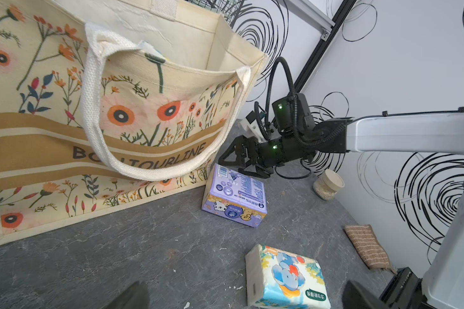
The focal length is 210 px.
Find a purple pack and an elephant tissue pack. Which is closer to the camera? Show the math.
Purple pack: at (235, 198), depth ≈ 45.3 cm
Elephant tissue pack: at (285, 282), depth ≈ 36.7 cm
Depths: 36.7 < 45.3
Closer to the camera: elephant tissue pack
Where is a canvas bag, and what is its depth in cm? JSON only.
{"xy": [106, 95], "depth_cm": 21.1}
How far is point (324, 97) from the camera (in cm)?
87.3
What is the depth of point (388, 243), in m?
0.723
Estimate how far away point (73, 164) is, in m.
0.286
